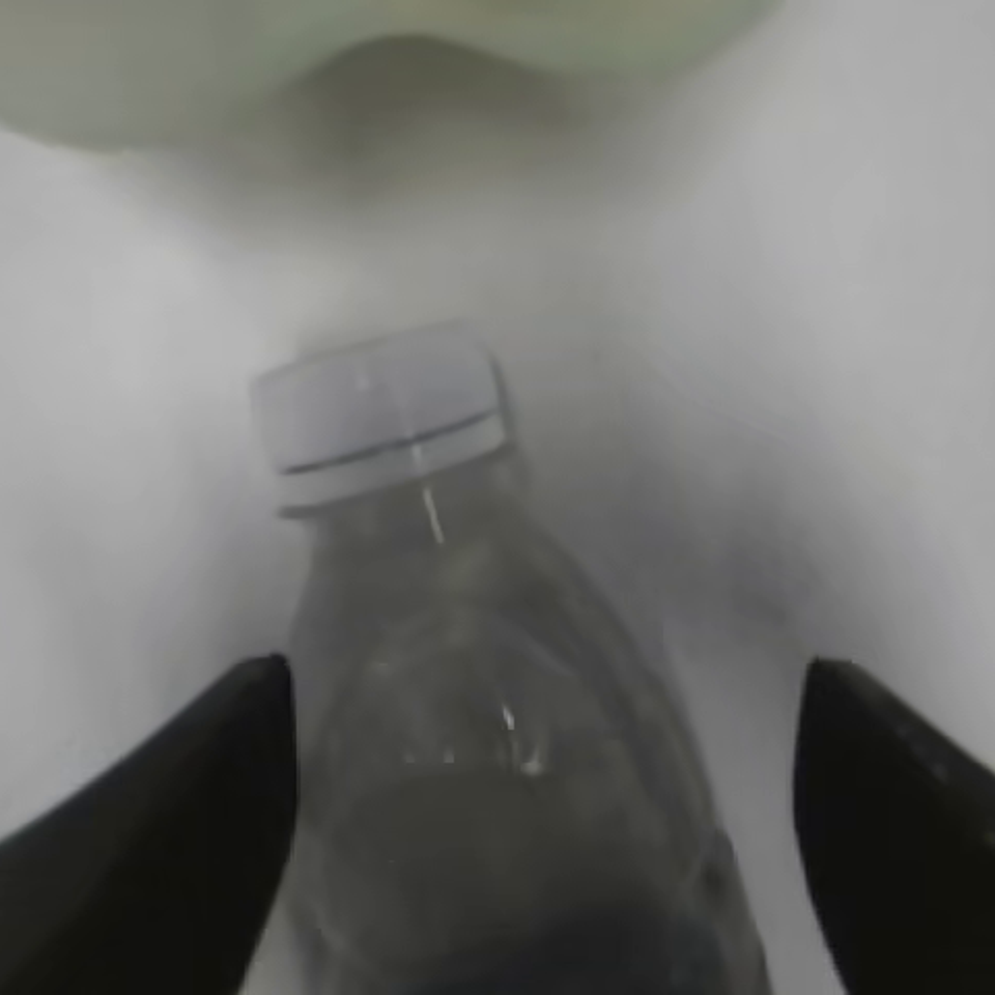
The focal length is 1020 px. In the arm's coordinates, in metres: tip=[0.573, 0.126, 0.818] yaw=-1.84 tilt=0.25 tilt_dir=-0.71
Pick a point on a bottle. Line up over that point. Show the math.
Bottle: pixel (477, 828)
Going straight down, the gripper lands at: (511, 652)
Gap right in the image ≈ -0.005 m
Gap up in the image ≈ -0.027 m
Image right, in the arm's axes = (cos(yaw), sin(yaw)) = (cos(-1.84), sin(-1.84)) = (-0.266, -0.964)
Image up, in the arm's axes = (-sin(yaw), cos(yaw)) = (0.964, -0.266)
Move = gap right × image right + gap up × image up = -0.005 × (-0.266, -0.964) + (-0.027) × (0.964, -0.266) = (-0.025, 0.012) m
Goal = tip + move = (0.573, 0.126) + (-0.025, 0.012) = (0.548, 0.138) m
Distance to move = √((-0.025)² + 0.012²) = 0.028 m
Lined up before the move (within 0.02 m)? 0.028 ≥ 0.02, so no
